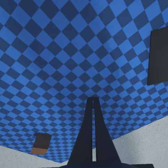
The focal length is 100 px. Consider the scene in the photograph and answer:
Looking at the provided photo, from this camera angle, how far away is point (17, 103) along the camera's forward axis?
0.162 meters

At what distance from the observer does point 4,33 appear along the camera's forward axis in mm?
107

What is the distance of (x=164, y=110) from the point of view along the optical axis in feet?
0.557

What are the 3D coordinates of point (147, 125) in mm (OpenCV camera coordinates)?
(133, 87, 198)

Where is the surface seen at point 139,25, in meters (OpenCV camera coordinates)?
(0.056, -0.060, 0.096)

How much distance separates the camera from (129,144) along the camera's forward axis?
0.804 feet

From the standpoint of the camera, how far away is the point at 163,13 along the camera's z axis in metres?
0.090

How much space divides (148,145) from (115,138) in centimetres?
10.6

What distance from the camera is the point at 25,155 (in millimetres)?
267

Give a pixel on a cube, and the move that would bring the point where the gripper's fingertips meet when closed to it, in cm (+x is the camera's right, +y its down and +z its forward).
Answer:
(41, 144), offset (-9.0, 8.9, 4.1)

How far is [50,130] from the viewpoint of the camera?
7.99 inches

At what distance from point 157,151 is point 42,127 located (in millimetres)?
323

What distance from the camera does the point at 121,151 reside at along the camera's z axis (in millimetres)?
269
